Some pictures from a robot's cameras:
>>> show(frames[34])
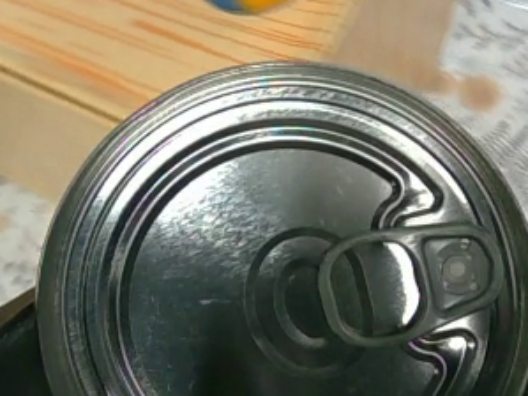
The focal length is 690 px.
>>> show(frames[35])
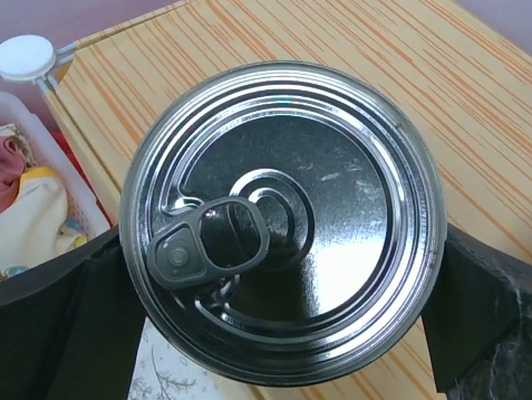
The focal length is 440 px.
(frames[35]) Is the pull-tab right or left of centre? Left
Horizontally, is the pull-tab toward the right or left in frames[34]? Right
